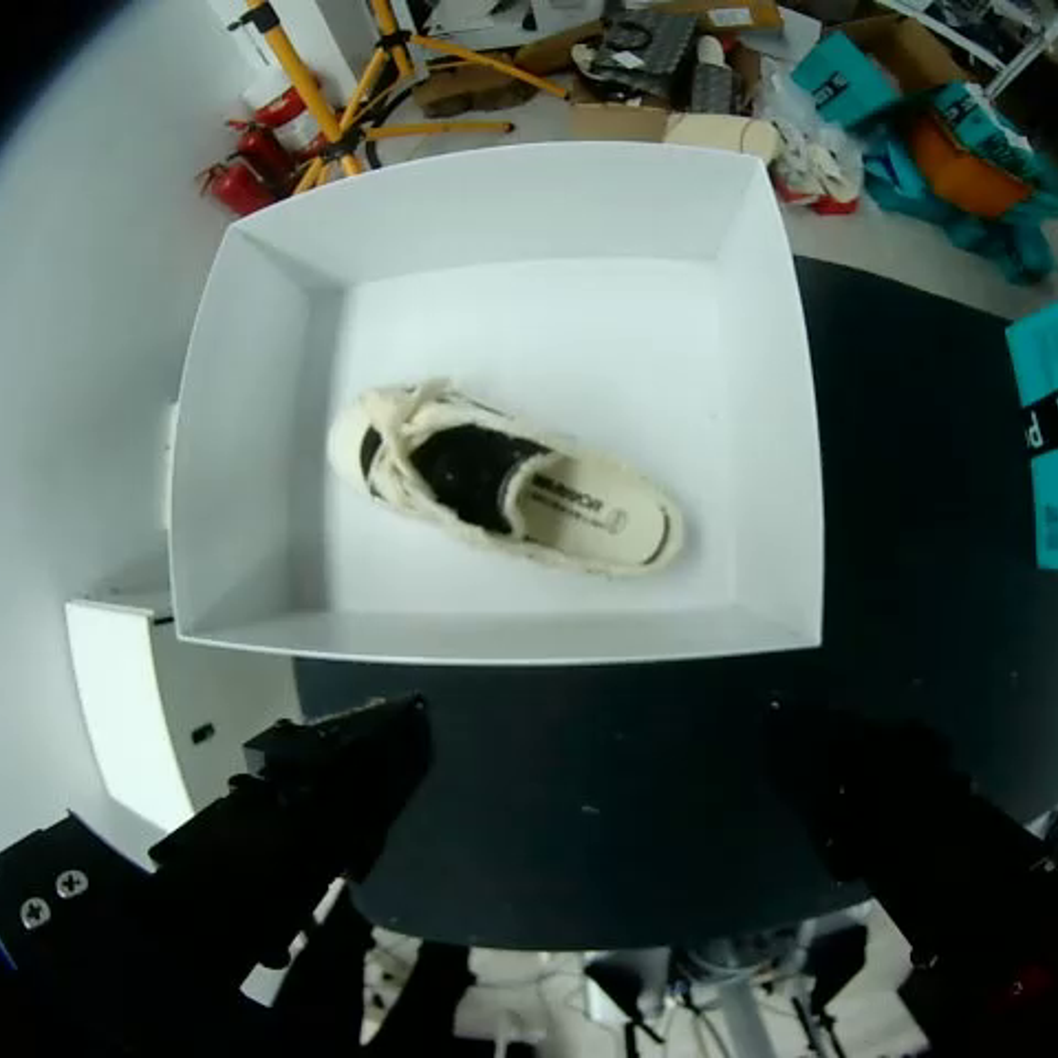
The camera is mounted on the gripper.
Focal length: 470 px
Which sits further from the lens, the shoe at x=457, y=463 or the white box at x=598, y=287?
The white box is further away.
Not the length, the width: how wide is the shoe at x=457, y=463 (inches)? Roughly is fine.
About 3in, judging by the image.
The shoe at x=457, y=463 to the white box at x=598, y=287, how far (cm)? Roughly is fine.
Close to 19cm.
